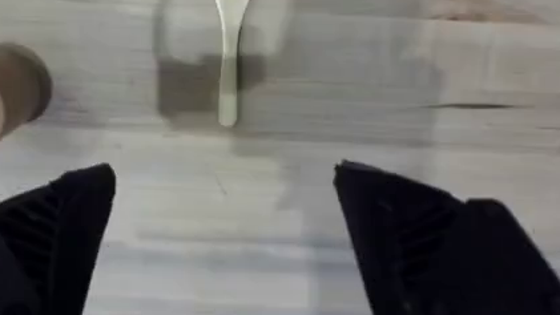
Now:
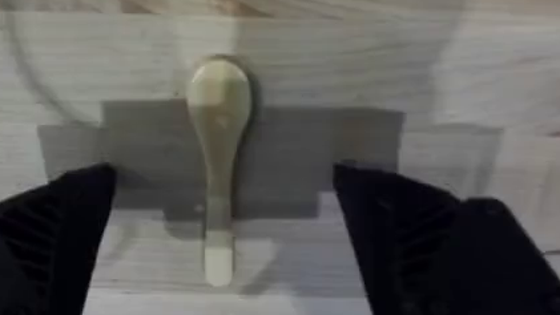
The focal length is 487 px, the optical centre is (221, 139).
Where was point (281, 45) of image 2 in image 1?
out of view
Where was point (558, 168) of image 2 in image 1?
[438, 41]
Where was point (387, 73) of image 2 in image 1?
out of view
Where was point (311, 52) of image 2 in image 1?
out of view
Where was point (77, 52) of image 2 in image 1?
out of view
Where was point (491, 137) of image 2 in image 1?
[395, 19]
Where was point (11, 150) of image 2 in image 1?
[101, 23]
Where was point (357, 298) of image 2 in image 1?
[318, 142]
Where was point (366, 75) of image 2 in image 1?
out of view
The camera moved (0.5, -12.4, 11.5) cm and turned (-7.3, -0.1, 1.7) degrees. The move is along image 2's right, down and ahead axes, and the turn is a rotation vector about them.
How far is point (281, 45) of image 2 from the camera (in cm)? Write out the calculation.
Match in image 1: out of view, so can't triangulate
Estimated depth ≈ 18.2 cm
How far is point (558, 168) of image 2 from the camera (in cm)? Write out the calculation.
Match in image 1: (438, 41)
Lens distortion: small
Corrected for the turn = (438, 41) rotated by (7.3, 0.1, -1.7) degrees = (443, -32)
Parallax in y = -32 − 168 = -200 px
Pixels from centre = -32 − 139 = -171 px
Depth = (focal length × move down − pixels from centre × move ahead) ÷ parallax = (487 × (-12.4) − (-171) × 11.5) ÷ (-200) = (-6038.8 − (-1966.5)) ÷ (-200) = -4072.3 ÷ (-200) = 20.4 cm
